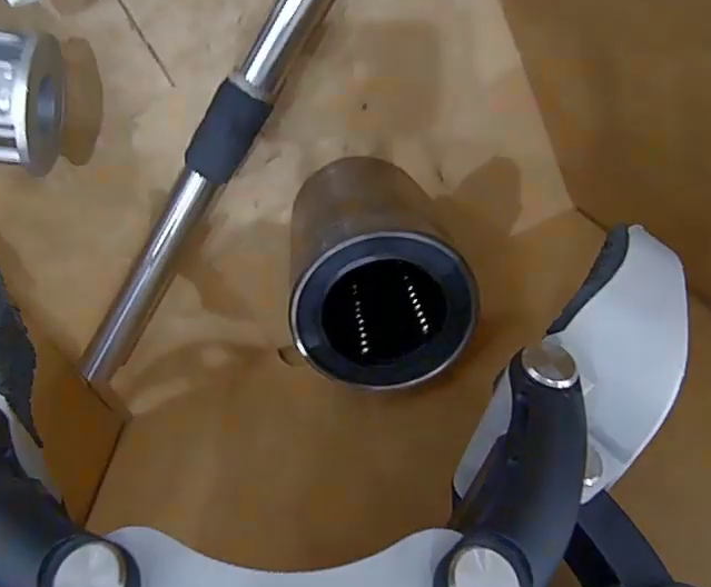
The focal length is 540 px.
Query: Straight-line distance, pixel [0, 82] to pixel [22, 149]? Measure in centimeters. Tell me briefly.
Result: The distance of pixel [0, 82] from pixel [22, 149] is about 2.1 cm.
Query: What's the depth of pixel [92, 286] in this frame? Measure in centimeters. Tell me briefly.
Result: Relative to the camera, pixel [92, 286] sits at a depth of 23.5 cm.
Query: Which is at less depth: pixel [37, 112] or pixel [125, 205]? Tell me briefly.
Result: Of pixel [37, 112] and pixel [125, 205], the camera is closer to pixel [37, 112].
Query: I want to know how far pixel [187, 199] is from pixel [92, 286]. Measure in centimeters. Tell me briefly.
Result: The distance of pixel [187, 199] from pixel [92, 286] is about 7.0 cm.
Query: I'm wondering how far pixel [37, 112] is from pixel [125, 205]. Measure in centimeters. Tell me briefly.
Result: The straight-line distance between pixel [125, 205] and pixel [37, 112] is 6.2 cm.
